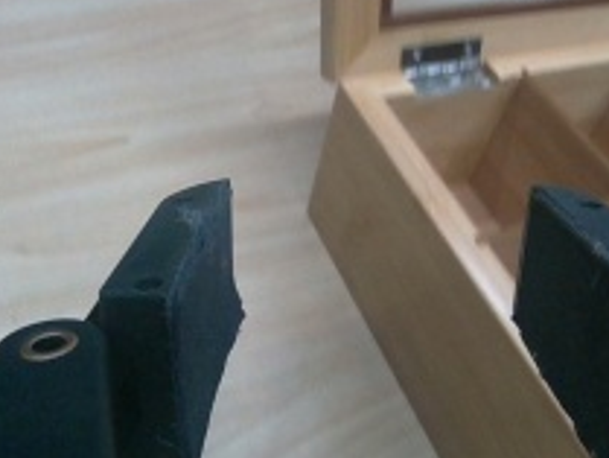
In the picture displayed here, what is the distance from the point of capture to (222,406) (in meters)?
0.22

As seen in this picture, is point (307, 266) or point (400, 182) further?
point (307, 266)

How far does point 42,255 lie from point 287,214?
0.10 m

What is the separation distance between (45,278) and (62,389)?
0.641 ft

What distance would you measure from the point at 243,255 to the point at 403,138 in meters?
0.09

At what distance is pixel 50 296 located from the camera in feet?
0.79

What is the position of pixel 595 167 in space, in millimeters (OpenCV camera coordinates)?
(107, -22, 228)

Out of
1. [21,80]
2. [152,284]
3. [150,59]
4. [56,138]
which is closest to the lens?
[152,284]

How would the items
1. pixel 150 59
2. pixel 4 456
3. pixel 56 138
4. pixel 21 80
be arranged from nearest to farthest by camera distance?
pixel 4 456 → pixel 56 138 → pixel 21 80 → pixel 150 59

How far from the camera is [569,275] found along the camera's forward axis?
88 mm

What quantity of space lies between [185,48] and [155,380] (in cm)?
29.7

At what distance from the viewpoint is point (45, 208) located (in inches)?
10.41

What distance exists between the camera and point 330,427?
22.4 centimetres

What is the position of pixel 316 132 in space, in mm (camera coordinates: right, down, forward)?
(6, -49, 319)

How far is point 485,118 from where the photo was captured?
0.858 ft

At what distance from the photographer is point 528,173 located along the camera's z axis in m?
0.26

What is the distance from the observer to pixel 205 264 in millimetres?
89

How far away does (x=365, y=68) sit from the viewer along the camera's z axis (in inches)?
9.14

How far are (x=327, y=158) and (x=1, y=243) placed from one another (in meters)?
0.13

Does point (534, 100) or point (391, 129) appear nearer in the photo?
point (391, 129)

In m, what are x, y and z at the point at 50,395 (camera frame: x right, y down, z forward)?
(-0.025, 0.016, 0.062)

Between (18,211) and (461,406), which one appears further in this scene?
(18,211)

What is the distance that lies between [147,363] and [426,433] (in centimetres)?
17.3
